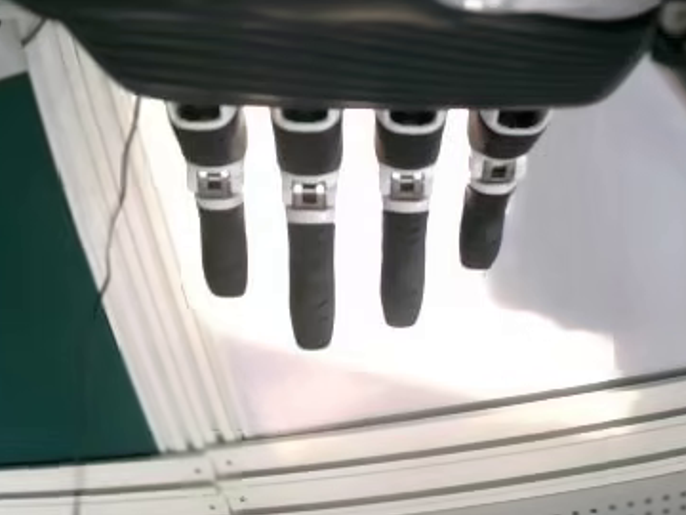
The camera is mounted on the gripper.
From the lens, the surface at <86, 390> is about 81 cm away.
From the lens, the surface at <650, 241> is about 70 cm away.
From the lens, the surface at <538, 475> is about 80 cm away.
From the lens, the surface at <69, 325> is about 78 cm away.
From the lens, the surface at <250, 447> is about 82 cm away.
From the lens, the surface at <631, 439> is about 77 cm away.
